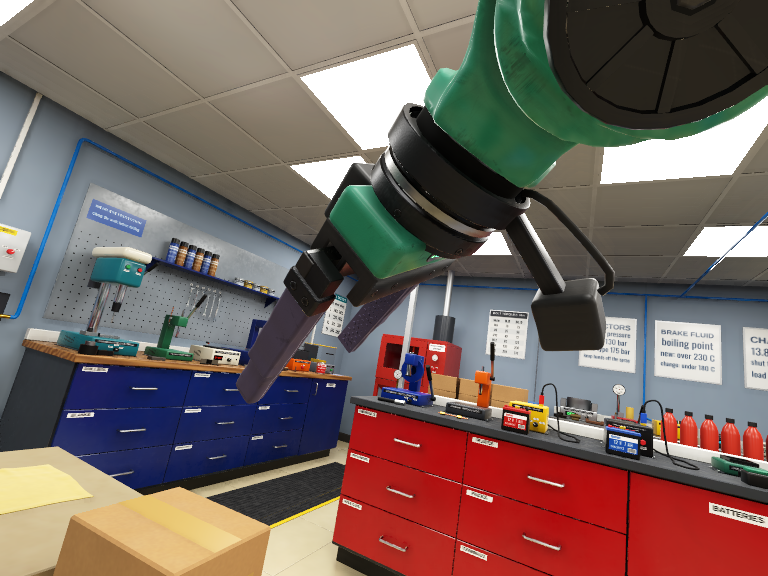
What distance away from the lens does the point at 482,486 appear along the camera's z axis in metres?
1.706

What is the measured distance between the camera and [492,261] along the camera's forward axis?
392.1 centimetres

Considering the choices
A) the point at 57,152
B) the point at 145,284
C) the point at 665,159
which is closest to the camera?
the point at 665,159

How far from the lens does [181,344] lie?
10.114 ft

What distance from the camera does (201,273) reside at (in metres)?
3.027

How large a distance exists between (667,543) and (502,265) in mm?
2897

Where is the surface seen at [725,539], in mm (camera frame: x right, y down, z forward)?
(1226, 903, 1310)

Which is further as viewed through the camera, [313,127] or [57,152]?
[57,152]

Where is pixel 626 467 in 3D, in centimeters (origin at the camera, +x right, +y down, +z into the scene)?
(97.6, 72.3, 146.9)

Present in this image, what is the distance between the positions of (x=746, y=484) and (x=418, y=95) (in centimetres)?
203.8

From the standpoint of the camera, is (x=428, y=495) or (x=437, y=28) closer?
(x=437, y=28)

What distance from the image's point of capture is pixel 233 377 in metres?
2.770

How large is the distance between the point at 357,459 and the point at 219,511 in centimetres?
160.0

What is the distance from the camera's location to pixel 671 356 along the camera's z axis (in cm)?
351.2

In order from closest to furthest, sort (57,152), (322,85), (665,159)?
(322,85) → (665,159) → (57,152)

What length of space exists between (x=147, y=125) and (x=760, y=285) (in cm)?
517.1

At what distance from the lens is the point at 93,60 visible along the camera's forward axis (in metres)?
1.853

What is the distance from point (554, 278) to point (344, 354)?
5173mm

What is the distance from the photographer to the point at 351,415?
16.085ft

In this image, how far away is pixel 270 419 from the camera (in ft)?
10.261

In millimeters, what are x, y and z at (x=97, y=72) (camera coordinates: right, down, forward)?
(-1523, -1146, 1940)

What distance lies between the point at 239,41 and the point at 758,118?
7.266 feet

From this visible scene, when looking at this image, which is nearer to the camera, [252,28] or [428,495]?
[252,28]
